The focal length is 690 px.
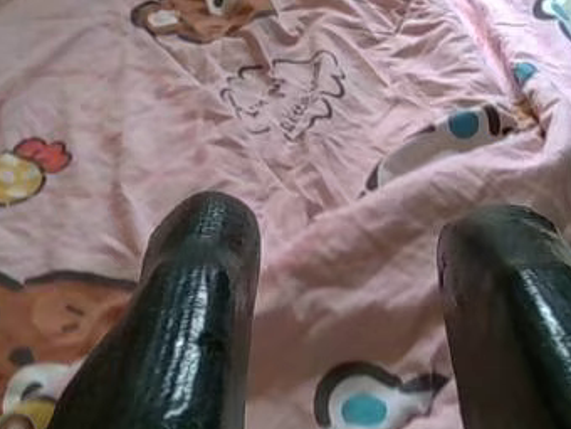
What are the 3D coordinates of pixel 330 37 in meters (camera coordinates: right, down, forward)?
(0.050, -0.195, 0.753)

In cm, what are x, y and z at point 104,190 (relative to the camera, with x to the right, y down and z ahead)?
(-15.0, -1.9, 57.4)

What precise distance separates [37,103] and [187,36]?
194mm

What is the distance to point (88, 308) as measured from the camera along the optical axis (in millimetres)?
482

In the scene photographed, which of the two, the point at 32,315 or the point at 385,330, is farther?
the point at 32,315

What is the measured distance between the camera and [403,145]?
598mm

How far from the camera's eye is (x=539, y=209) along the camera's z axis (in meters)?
0.473

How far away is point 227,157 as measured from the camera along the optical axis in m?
0.607

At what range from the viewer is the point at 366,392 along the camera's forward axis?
41.4 cm

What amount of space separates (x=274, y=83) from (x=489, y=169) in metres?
0.289

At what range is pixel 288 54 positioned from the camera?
741 millimetres

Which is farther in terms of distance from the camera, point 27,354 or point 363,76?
point 363,76

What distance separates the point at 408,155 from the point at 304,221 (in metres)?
0.112

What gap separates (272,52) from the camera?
739mm

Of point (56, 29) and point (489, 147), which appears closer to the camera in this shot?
point (489, 147)

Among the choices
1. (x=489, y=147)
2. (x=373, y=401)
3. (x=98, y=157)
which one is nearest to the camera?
(x=373, y=401)

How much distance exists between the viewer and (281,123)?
651mm

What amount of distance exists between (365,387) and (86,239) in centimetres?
24.7

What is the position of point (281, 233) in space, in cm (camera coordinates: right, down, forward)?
(-0.2, 1.5, 53.7)

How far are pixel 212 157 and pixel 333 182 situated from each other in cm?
11.1

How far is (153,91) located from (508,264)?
0.643 metres

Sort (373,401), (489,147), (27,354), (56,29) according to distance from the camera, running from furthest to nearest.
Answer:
(56,29), (489,147), (27,354), (373,401)

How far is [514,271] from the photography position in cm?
7.3
